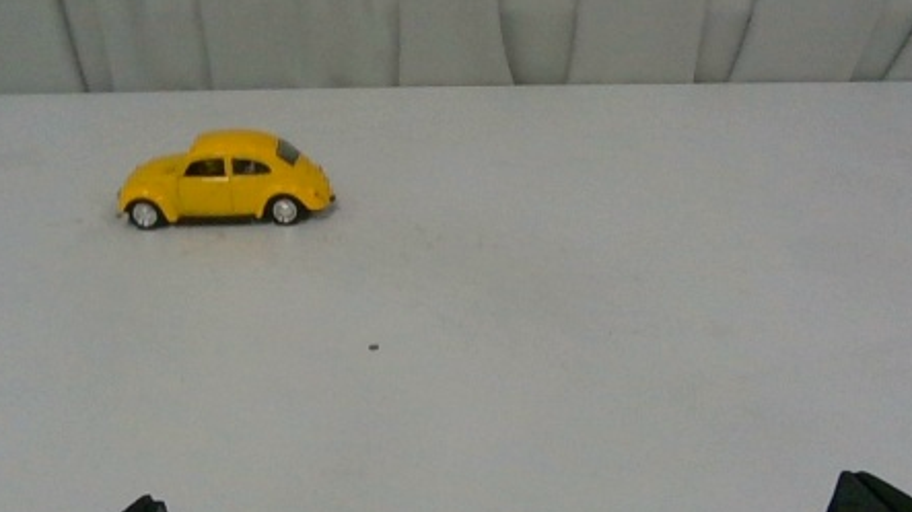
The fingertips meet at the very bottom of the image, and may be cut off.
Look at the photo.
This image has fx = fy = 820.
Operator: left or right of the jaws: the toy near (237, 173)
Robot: That's left.
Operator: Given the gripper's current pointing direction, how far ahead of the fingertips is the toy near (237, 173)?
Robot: Approximately 38.1 cm.
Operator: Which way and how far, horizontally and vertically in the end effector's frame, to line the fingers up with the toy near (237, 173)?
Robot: It's 10.4 cm left and 9.7 cm down.
